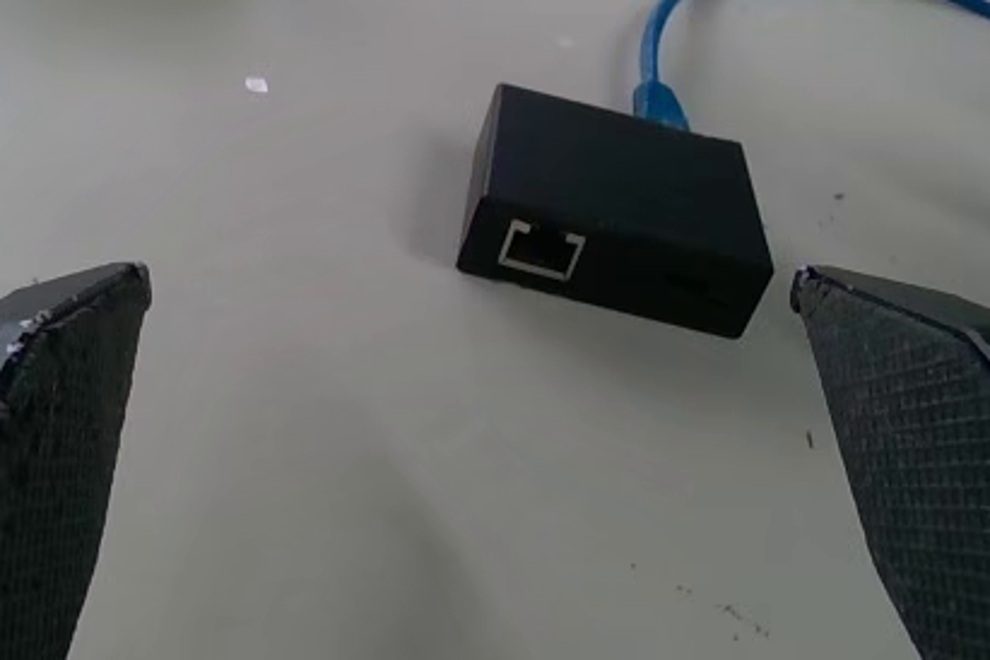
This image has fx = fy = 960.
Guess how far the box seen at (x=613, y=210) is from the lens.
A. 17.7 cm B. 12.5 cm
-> A.
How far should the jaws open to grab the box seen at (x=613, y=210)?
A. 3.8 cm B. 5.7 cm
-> B.
